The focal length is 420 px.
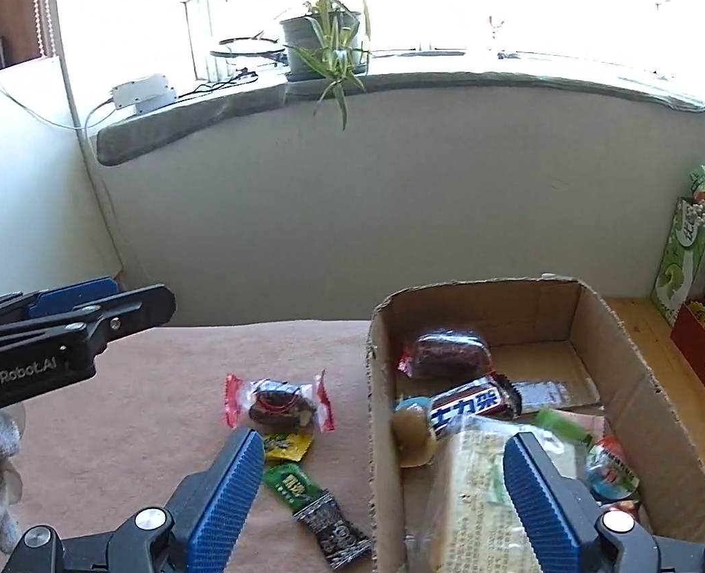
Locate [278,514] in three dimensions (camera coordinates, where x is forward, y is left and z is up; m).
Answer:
(0.234, 0.049, -0.143)

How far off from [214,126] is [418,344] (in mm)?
581

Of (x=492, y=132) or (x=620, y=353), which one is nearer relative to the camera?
(x=620, y=353)

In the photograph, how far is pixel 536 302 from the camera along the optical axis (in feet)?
1.023

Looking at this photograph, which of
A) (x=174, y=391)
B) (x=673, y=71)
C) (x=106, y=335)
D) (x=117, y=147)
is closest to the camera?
(x=106, y=335)

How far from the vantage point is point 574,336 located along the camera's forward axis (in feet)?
1.023

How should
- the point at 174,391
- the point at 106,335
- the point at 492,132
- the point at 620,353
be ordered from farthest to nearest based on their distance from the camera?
the point at 492,132
the point at 174,391
the point at 620,353
the point at 106,335

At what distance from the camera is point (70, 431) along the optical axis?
30.9 centimetres

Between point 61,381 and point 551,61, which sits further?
point 551,61

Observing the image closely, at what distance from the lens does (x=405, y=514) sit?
0.222 meters

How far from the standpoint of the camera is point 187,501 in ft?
0.255

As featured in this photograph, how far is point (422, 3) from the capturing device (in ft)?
3.668

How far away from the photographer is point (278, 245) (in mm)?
790

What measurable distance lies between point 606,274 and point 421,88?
0.514 meters

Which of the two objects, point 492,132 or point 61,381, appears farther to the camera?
point 492,132

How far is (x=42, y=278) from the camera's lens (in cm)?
63.2

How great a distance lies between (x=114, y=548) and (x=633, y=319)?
2.905 feet

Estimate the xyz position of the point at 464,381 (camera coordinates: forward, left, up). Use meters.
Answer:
(0.292, -0.081, -0.069)

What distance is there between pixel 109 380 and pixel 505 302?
37.9 centimetres

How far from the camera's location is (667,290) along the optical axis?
67.3cm

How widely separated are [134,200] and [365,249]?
484 mm

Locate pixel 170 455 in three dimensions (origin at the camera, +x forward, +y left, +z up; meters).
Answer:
(0.284, 0.143, -0.127)

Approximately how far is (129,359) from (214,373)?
4.43 inches
